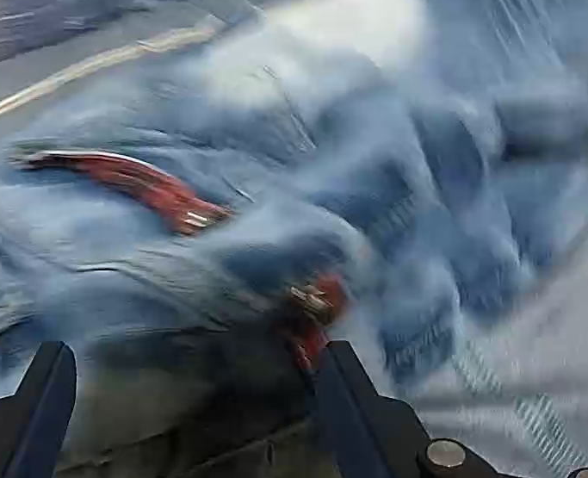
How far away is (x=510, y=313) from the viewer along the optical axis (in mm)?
247

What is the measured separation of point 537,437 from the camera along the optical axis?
8.50 inches

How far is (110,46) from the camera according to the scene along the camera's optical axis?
40.0 cm

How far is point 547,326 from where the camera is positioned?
245mm

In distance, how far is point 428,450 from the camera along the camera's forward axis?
0.081 metres

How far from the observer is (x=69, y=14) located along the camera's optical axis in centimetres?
37.1

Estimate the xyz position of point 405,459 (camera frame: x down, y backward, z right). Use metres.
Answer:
(0.036, -0.082, 0.020)

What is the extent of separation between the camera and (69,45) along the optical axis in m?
0.390

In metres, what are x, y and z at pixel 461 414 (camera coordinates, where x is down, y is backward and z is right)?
(0.077, -0.220, 0.077)

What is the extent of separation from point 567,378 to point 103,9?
0.416 metres

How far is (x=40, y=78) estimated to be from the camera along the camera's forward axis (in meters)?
0.378

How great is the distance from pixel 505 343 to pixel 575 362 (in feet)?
0.139

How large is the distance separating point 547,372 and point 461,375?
48mm

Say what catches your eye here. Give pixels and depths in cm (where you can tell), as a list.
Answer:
- bedsheet (583, 357): 23.7 cm
- pants (264, 176)
